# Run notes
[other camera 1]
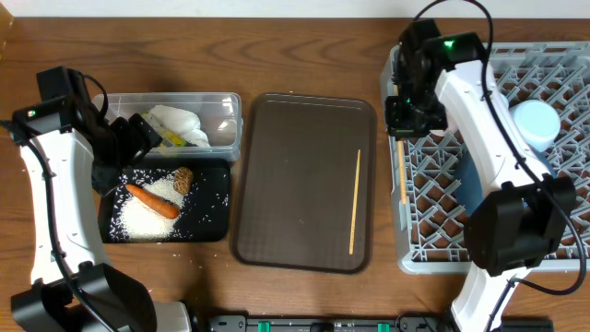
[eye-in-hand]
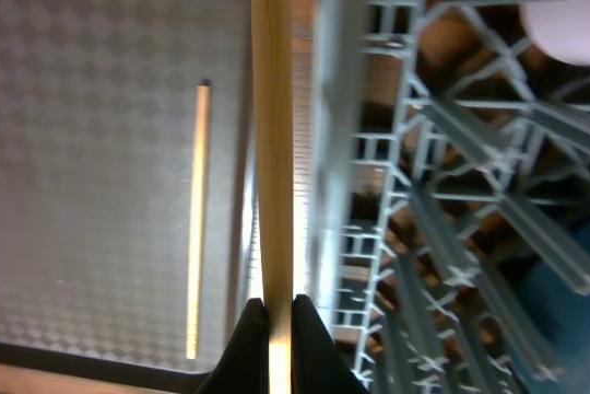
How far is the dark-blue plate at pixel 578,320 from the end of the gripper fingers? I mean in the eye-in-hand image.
16.1 centimeters
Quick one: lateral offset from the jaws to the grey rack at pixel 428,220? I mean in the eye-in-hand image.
right by 7.4 centimeters
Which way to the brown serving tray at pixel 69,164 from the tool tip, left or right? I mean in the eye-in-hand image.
left
